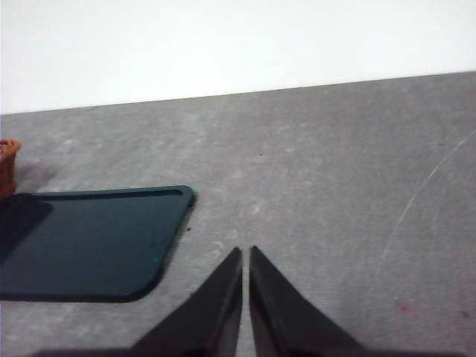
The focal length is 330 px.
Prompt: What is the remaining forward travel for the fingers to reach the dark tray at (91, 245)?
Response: about 18.7cm

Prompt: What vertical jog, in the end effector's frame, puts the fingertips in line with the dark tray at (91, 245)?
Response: down 11.4cm

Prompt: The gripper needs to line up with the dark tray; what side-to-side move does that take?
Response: left 15.3cm

